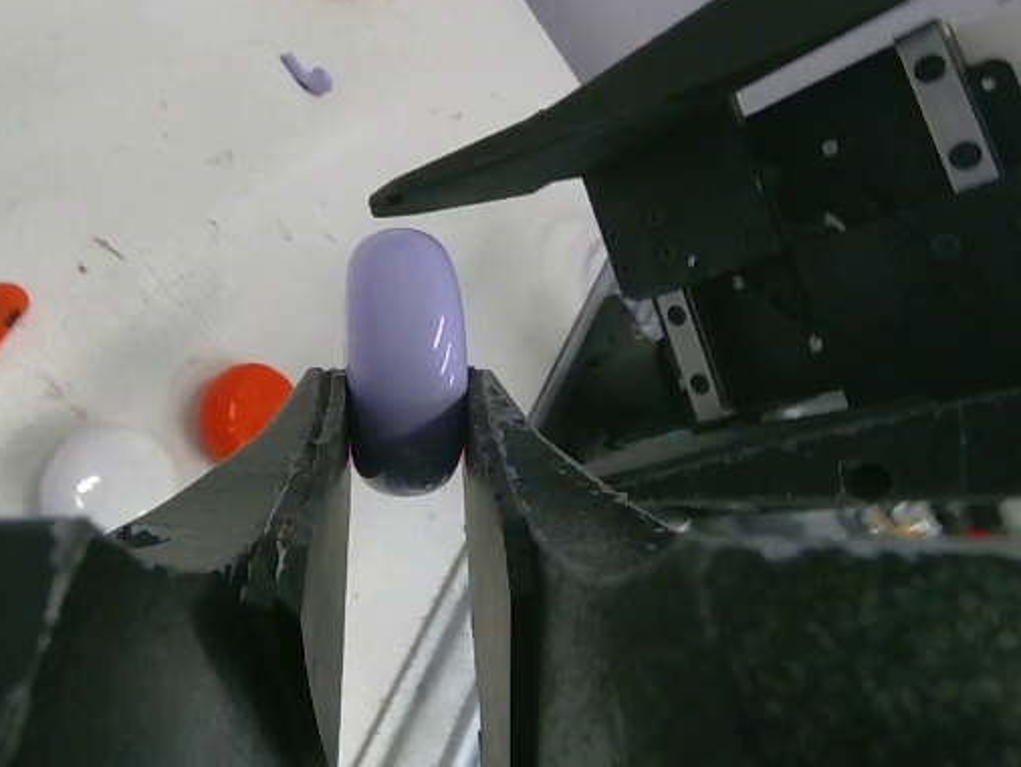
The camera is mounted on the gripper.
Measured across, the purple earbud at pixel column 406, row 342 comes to 20 millimetres.
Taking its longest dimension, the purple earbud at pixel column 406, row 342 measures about 46 millimetres.
